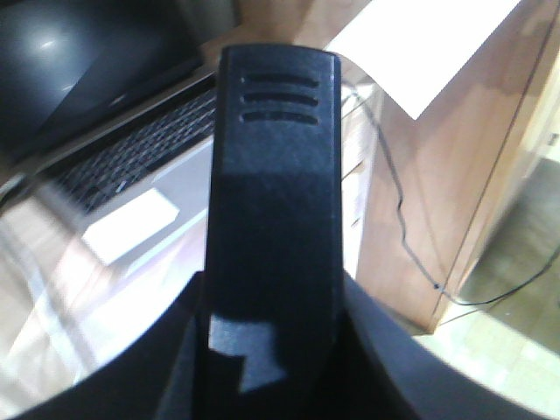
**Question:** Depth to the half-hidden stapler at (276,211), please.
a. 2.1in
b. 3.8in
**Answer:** b

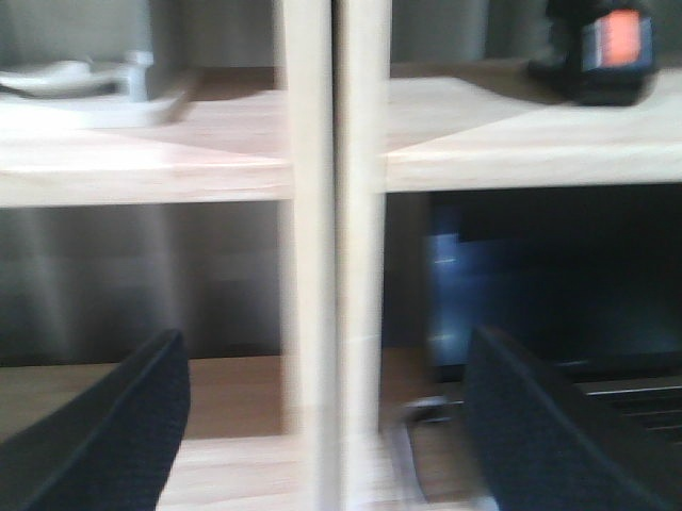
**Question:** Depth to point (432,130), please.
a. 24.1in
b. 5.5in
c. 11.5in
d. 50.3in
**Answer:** c

